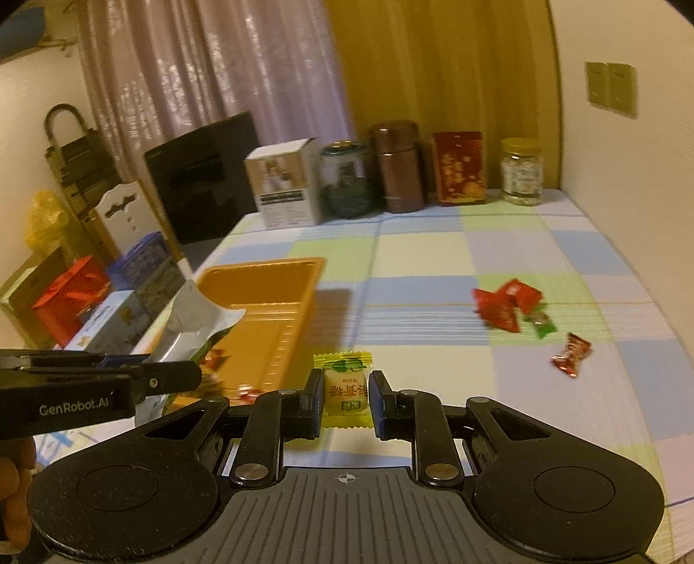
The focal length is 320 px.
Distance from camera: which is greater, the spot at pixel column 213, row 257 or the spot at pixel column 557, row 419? I think the spot at pixel column 213, row 257.
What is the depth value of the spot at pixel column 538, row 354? About 33.1 cm.
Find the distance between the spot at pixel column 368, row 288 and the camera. I'd say 50.9 cm.
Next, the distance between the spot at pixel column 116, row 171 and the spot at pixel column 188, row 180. Just about 153.2 cm.
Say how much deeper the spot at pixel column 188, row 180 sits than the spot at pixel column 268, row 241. Just about 20.5 cm.
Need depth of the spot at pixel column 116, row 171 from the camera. It's 177.8 cm away.
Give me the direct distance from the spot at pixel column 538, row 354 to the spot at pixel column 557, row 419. approx 9.1 cm
